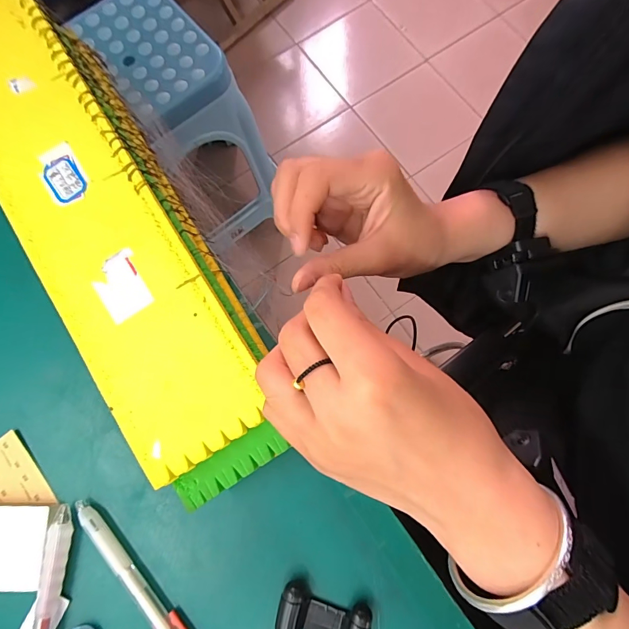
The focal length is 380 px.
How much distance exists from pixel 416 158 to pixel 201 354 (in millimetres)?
1283

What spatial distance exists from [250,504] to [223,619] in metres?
0.068

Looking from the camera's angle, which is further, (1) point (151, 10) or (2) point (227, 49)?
(2) point (227, 49)

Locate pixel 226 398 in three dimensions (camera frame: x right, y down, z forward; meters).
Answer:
(-0.047, 0.047, 0.201)

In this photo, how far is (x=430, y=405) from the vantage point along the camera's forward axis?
15.4 cm

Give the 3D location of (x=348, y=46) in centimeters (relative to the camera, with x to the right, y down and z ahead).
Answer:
(11.7, -88.4, 135.2)

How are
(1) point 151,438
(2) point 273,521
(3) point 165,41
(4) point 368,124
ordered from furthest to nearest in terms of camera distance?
(4) point 368,124 → (3) point 165,41 → (2) point 273,521 → (1) point 151,438

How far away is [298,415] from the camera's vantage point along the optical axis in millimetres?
169

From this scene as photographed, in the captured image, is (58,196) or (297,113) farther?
(297,113)

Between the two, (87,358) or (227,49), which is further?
(227,49)

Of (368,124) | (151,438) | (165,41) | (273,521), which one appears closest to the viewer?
(151,438)

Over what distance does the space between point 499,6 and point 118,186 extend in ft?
5.738

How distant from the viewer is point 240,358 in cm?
20.8

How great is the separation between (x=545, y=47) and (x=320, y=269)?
6.77 inches

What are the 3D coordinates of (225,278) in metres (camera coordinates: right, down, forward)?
(-0.061, -0.022, 0.267)

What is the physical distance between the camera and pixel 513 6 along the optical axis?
1432mm

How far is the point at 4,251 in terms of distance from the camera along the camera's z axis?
0.282 meters

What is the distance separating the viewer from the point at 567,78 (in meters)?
0.218

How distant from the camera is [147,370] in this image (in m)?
0.207

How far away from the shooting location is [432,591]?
214mm

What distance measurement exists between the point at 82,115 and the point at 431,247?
0.240 m

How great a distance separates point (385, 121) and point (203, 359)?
1.299m

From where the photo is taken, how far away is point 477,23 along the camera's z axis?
1.393 meters
